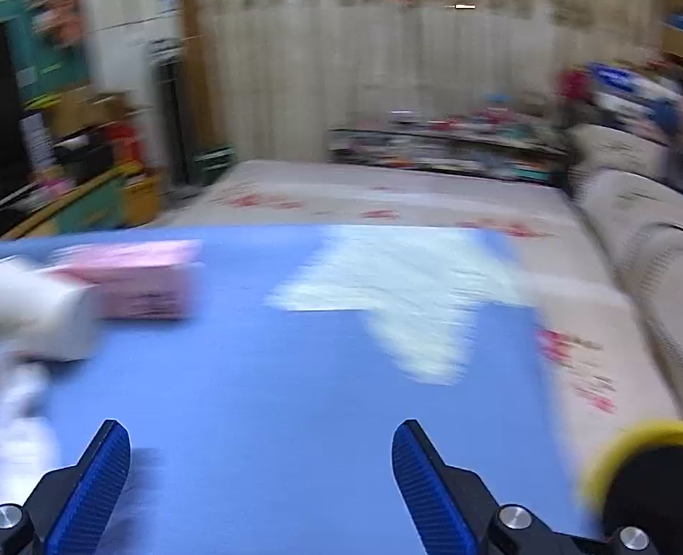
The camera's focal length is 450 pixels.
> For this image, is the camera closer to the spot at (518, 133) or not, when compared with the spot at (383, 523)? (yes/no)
No
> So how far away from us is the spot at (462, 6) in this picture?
2.21 m
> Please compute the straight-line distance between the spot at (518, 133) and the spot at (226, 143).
1.81 m
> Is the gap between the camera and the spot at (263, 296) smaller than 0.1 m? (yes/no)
No
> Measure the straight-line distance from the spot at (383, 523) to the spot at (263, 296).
0.20 m
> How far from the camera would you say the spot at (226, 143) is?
2.77 m
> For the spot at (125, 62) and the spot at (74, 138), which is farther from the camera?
The spot at (125, 62)
